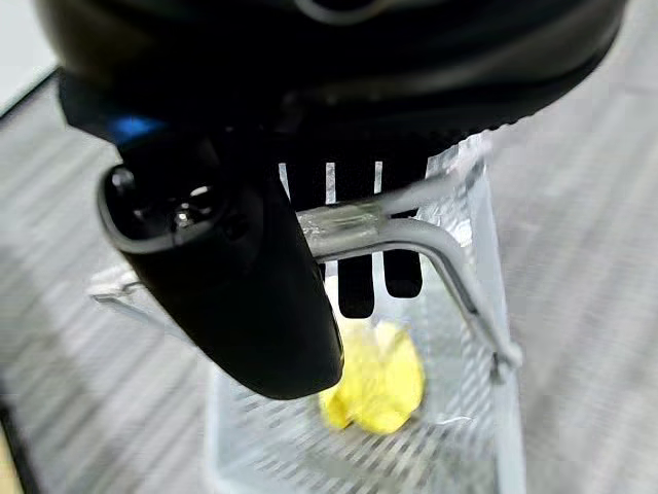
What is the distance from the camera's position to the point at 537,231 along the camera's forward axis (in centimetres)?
59.7

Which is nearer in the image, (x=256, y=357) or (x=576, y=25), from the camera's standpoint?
(x=576, y=25)

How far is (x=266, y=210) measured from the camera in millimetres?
60

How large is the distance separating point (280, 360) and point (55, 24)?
73 mm

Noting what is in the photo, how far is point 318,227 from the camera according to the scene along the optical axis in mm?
93

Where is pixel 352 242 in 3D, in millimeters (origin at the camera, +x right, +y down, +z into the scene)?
(7, -5, 91)

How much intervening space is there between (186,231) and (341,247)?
47 millimetres

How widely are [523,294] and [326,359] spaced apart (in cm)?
57.8

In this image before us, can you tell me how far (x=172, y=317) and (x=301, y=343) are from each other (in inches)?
1.17

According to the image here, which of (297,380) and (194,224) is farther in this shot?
(297,380)

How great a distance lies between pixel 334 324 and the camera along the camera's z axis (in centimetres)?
8.7

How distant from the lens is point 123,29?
0.141 feet

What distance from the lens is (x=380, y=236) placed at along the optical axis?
0.090m

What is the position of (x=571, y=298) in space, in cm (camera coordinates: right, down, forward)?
(41.9, 7.1, 53.4)

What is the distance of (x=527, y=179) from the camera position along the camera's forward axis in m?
0.647

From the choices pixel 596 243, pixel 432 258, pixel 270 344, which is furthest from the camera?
pixel 596 243

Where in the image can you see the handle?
(412, 233)

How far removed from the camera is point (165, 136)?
55 millimetres
